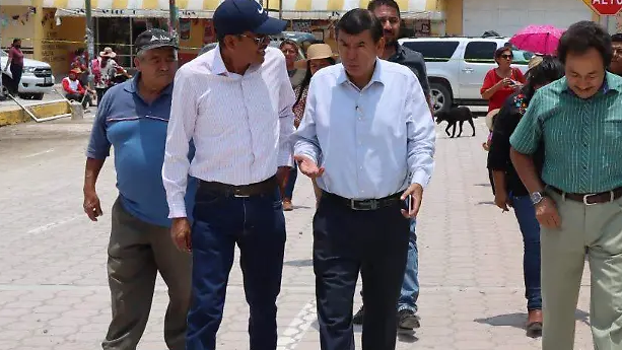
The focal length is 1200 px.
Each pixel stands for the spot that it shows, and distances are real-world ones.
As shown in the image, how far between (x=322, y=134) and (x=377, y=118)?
0.25m

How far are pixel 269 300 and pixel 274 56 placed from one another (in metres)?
1.07

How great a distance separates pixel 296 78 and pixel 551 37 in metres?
3.24

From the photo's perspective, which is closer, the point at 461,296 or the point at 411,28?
the point at 461,296

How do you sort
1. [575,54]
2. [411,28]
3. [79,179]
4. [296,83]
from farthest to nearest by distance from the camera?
[411,28] > [79,179] > [296,83] > [575,54]

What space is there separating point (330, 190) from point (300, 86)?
463 cm

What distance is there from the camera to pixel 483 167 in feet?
55.9

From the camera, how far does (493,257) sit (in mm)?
9606

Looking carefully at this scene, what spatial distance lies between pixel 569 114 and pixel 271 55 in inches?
51.9

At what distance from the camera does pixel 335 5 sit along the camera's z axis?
138 feet

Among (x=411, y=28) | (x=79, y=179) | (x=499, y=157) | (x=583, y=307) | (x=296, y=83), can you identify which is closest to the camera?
(x=499, y=157)

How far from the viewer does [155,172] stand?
6045 mm

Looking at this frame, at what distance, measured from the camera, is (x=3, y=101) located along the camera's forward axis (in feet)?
106

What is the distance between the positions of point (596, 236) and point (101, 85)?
24.4 metres

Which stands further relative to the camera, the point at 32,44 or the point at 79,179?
the point at 32,44

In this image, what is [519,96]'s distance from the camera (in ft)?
21.4

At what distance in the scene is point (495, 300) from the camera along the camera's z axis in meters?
7.87

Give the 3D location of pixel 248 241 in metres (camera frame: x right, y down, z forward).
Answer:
(-0.27, 0.28, 5.11)

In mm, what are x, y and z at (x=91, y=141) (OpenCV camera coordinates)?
(-1115, -168, 6248)

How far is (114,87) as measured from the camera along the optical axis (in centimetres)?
615

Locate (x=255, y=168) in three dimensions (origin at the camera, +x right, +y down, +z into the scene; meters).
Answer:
(-0.23, -0.02, 5.05)

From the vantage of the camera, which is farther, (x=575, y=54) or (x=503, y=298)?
(x=503, y=298)

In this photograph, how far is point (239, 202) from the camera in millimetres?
5056
